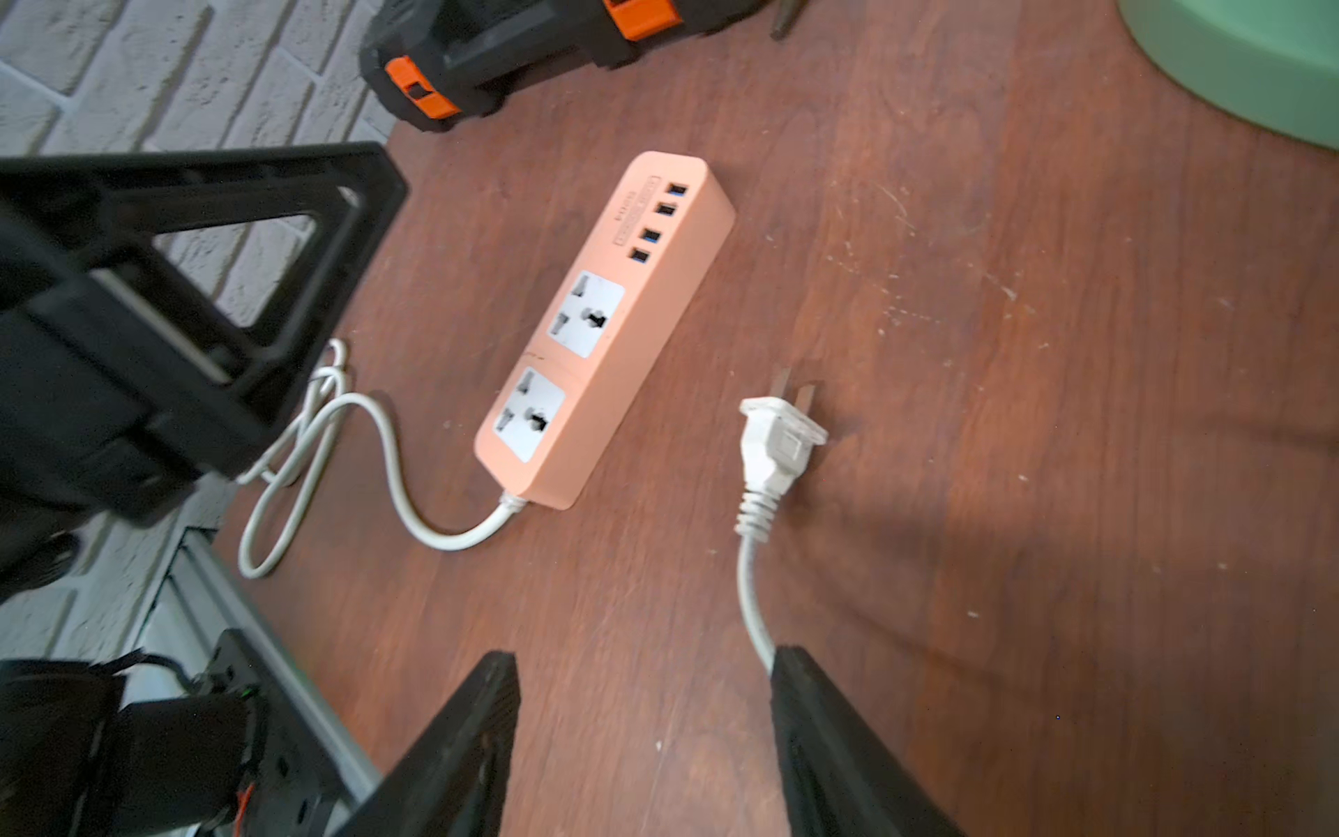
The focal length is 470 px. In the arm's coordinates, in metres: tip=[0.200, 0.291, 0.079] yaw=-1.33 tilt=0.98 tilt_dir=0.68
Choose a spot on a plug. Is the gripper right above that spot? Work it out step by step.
Plug: pixel (778, 440)
Spot straight below the gripper: (776, 657)
Gap right in the image ~ 0.014 m
Gap up in the image ~ 0.061 m
Image right, in the arm's axes = (cos(yaw), sin(yaw)) = (cos(-1.33), sin(-1.33)) = (0.238, -0.971)
Image up, in the arm's axes = (-sin(yaw), cos(yaw)) = (0.971, 0.238)
Move = gap right * image right + gap up * image up = 0.014 * (0.238, -0.971) + 0.061 * (0.971, 0.238) = (0.063, 0.001) m
New position = tip + move = (0.200, 0.291) + (0.063, 0.001) = (0.263, 0.292) m
Length of the move = sqrt(0.063**2 + 0.001**2) = 0.063 m
Lined up (within 0.02 m)? 0.063 >= 0.02, so no
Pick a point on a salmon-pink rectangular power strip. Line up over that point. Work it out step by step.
Salmon-pink rectangular power strip: pixel (667, 219)
Spot straight below the gripper: (776, 657)
Gap right in the image ~ -0.022 m
Gap up in the image ~ 0.159 m
Image right, in the arm's axes = (cos(yaw), sin(yaw)) = (cos(-1.33), sin(-1.33)) = (0.238, -0.971)
Image up, in the arm's axes = (-sin(yaw), cos(yaw)) = (0.971, 0.238)
Move = gap right * image right + gap up * image up = -0.022 * (0.238, -0.971) + 0.159 * (0.971, 0.238) = (0.149, 0.059) m
New position = tip + move = (0.200, 0.291) + (0.149, 0.059) = (0.349, 0.350) m
Length of the move = sqrt(0.149**2 + 0.059**2) = 0.160 m
Lined up already (within 0.02 m)? 0.160 >= 0.02, so no
